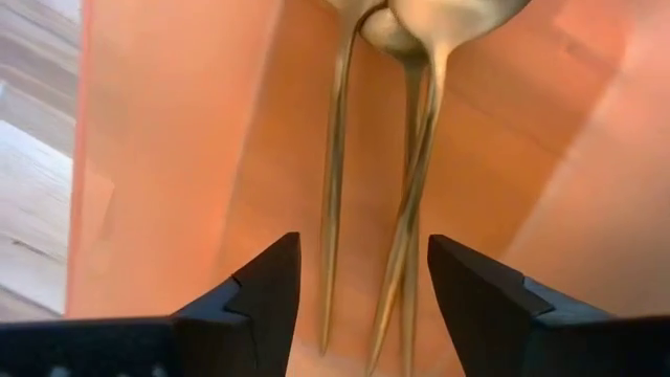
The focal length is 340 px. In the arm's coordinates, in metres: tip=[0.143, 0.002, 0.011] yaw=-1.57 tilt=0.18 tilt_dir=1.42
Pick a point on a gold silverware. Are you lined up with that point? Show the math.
Gold silverware: pixel (418, 157)
Spot straight below the gripper: (379, 216)
Offset right in the picture ≈ 0.013 m
Offset up in the picture ≈ 0.024 m
Picture right, in the arm's axes = (cos(yaw), sin(yaw)) = (cos(-1.57), sin(-1.57)) = (0.001, -1.000)
Picture up, in the arm's axes = (-sin(yaw), cos(yaw)) = (1.000, 0.001)
Move = offset right · picture right + offset up · picture up = 0.013 · (0.001, -1.000) + 0.024 · (1.000, 0.001) = (0.024, -0.013) m
Goal = tip + move = (0.143, 0.002) + (0.024, -0.013) = (0.167, -0.011) m
Distance to move = √(0.024² + (-0.013)²) = 0.027 m
Lined up (within 0.02 m)? 0.027 ≥ 0.02, so no
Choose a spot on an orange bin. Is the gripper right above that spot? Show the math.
Orange bin: pixel (168, 136)
Spot straight below the gripper: (379, 216)
Offset right in the picture ≈ -0.083 m
Offset up in the picture ≈ 0.029 m
Picture right, in the arm's axes = (cos(yaw), sin(yaw)) = (cos(-1.57), sin(-1.57)) = (0.001, -1.000)
Picture up, in the arm's axes = (-sin(yaw), cos(yaw)) = (1.000, 0.001)
Move = offset right · picture right + offset up · picture up = -0.083 · (0.001, -1.000) + 0.029 · (1.000, 0.001) = (0.029, 0.083) m
Goal = tip + move = (0.143, 0.002) + (0.029, 0.083) = (0.172, 0.085) m
Distance to move = √(0.029² + 0.083²) = 0.088 m
Lined up (within 0.02 m)? 0.088 ≥ 0.02, so no
